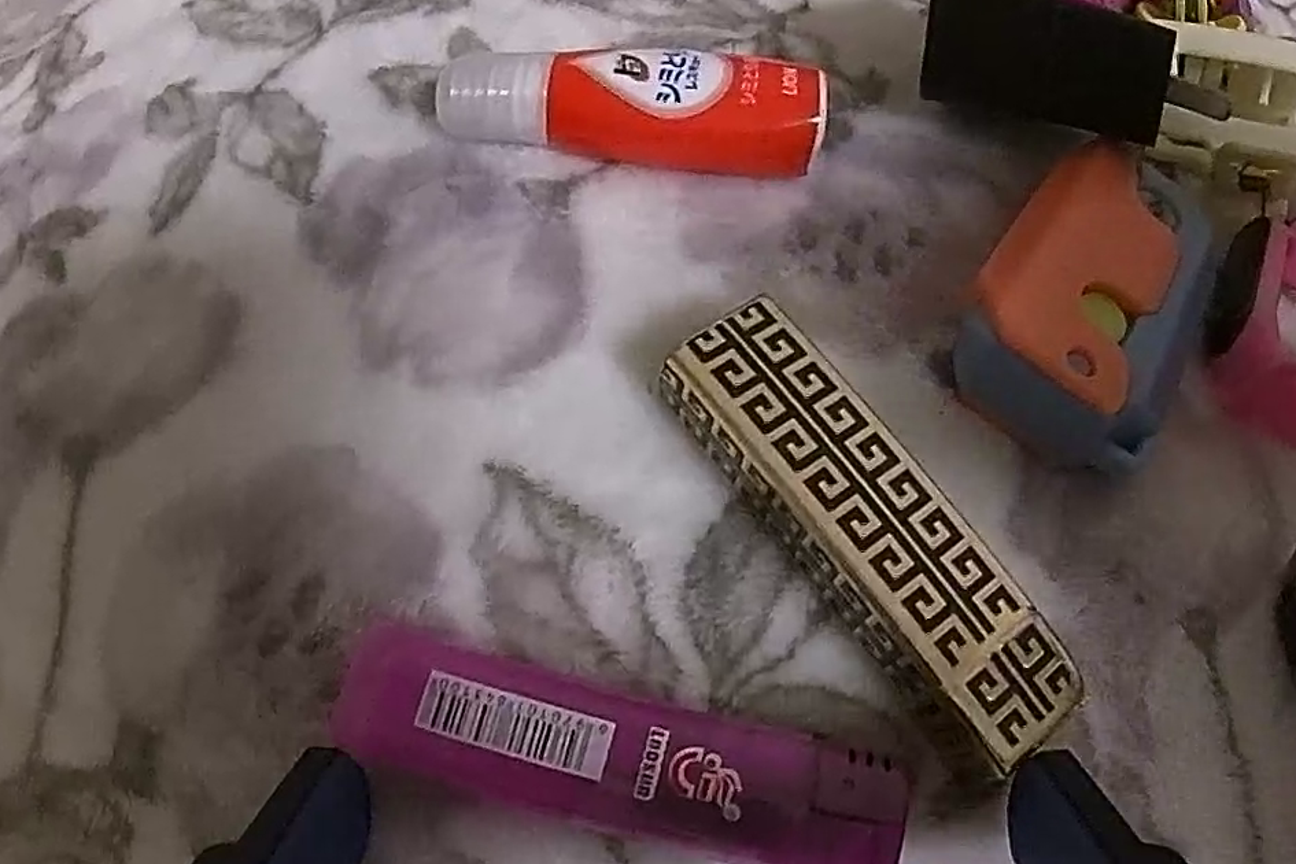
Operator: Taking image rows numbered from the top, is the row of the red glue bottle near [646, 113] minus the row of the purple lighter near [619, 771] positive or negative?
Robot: negative
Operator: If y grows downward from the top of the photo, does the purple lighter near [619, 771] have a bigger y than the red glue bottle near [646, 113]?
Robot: yes
